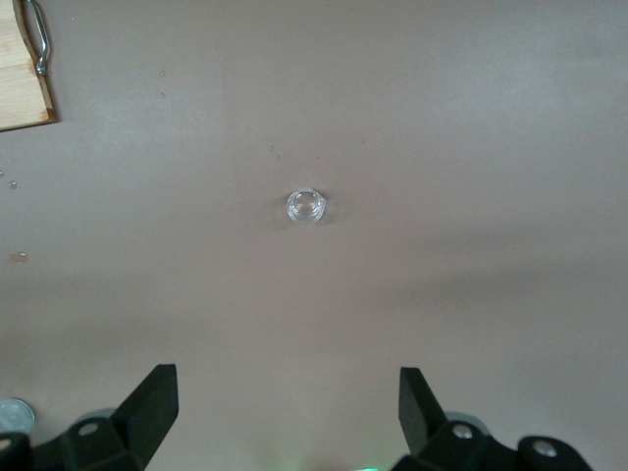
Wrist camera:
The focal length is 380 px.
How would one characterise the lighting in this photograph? Soft and diffuse, with faint shadows
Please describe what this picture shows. A small, clear, round object rests on a plain greyish surface between and beyond two black gripper fingers, with part of a wooden board in the upper left corner.
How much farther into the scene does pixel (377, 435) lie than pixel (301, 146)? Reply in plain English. The distance from the camera to pixel (377, 435) exceeds that to pixel (301, 146) by 0.096 meters.
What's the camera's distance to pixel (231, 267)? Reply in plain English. From where the picture was taken, pixel (231, 267) is about 0.577 meters away.
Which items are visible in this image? Small clear glass-like object, wooden board with metal handle, round translucent object, black gripper fingers, liquid droplets
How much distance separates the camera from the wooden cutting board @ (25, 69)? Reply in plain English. The wooden cutting board @ (25, 69) sits 0.504 meters from the camera.
